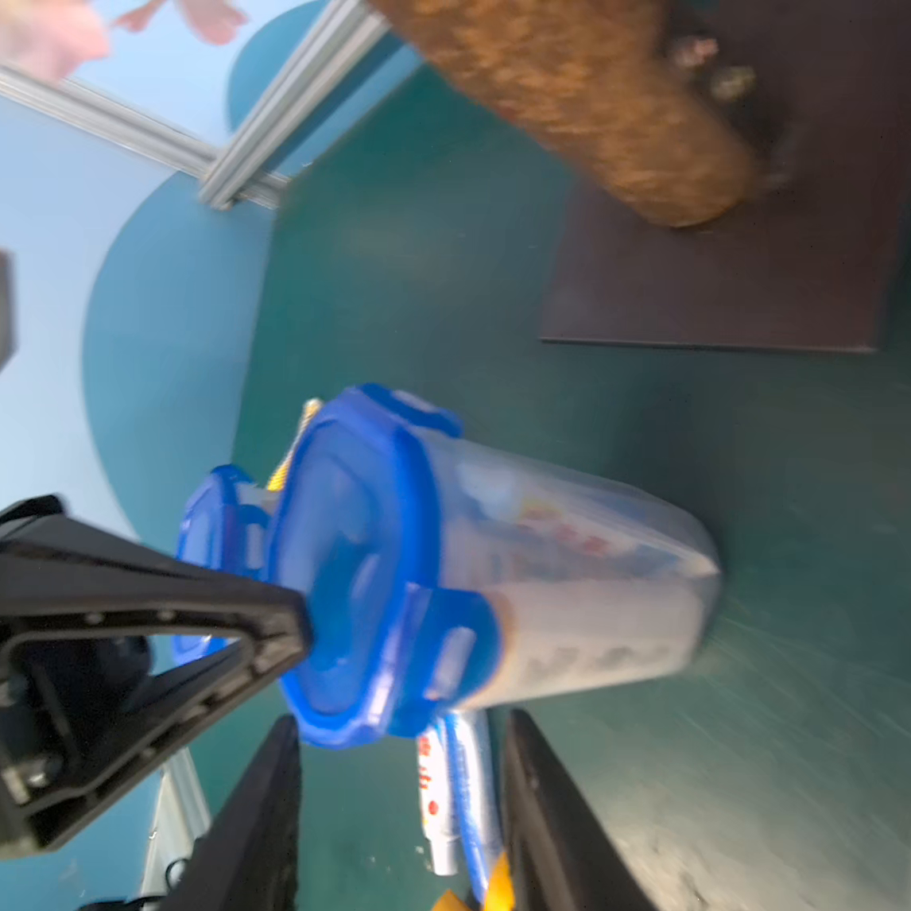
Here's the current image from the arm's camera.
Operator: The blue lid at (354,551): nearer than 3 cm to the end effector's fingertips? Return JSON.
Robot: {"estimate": false}
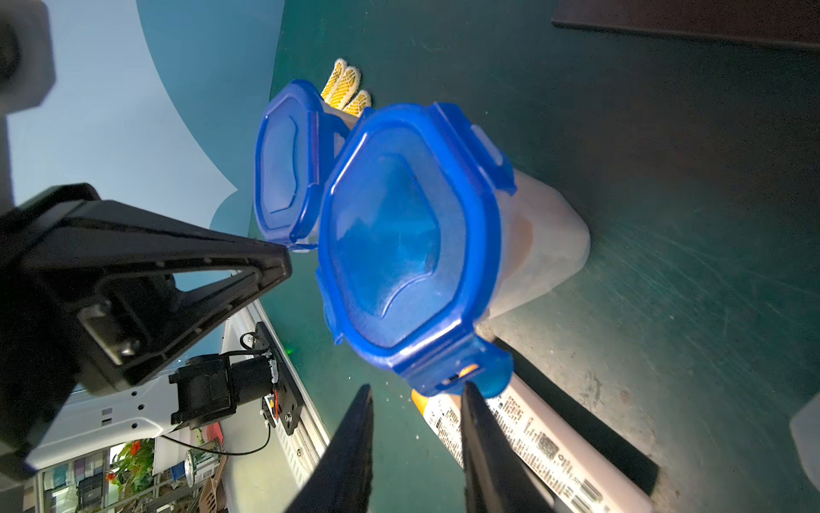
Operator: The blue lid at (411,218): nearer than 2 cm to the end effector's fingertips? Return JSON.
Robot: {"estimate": false}
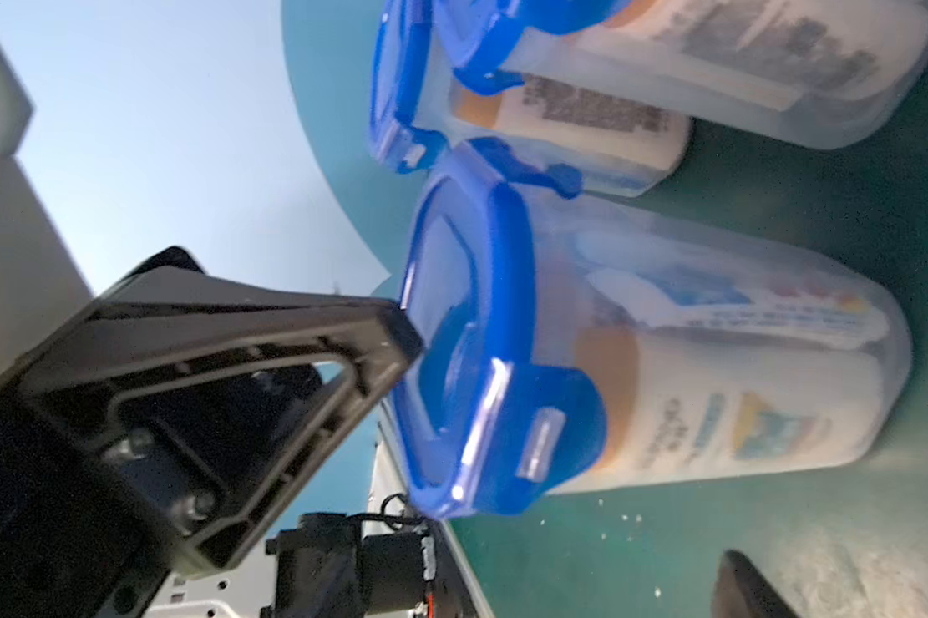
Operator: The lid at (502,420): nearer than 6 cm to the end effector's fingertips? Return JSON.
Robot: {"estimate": true}
